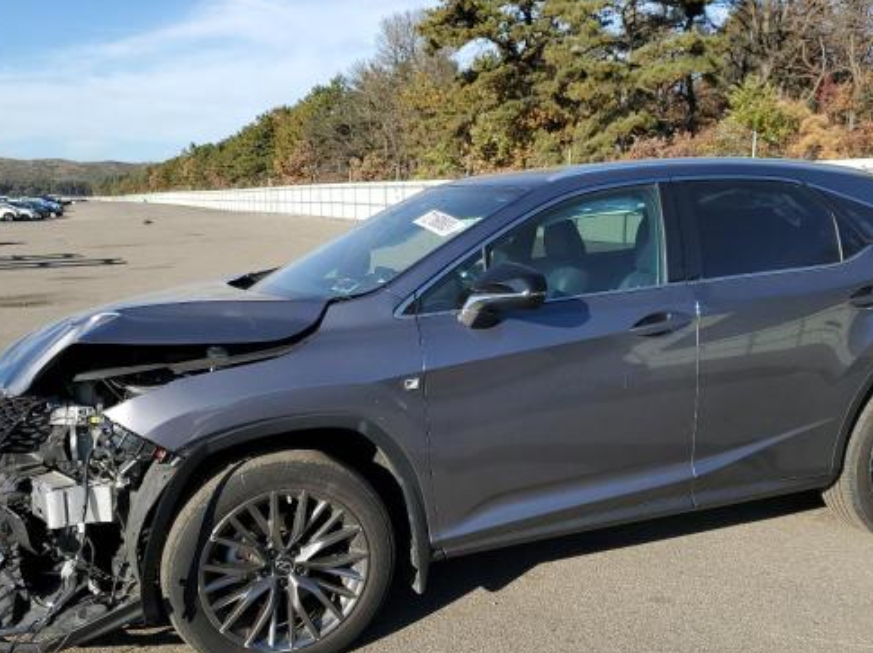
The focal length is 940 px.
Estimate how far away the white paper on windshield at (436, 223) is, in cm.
406.6
